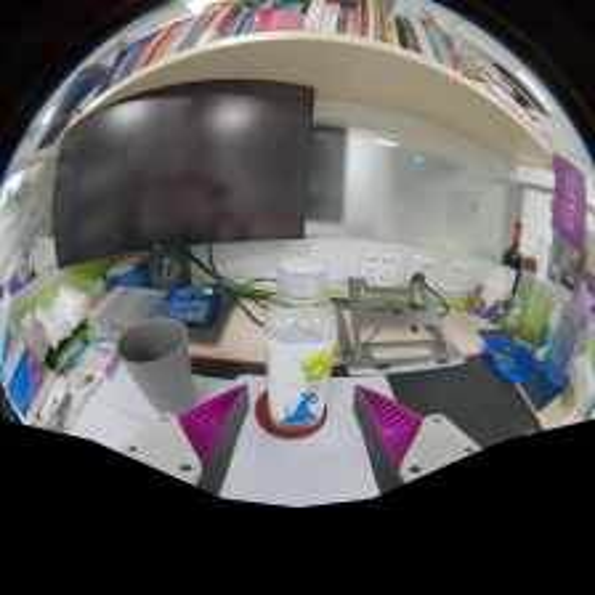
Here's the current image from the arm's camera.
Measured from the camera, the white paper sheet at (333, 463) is 0.189 m away.
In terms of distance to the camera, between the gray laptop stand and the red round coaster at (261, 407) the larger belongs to the gray laptop stand.
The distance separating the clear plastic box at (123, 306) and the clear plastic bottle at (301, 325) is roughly 0.366 m.
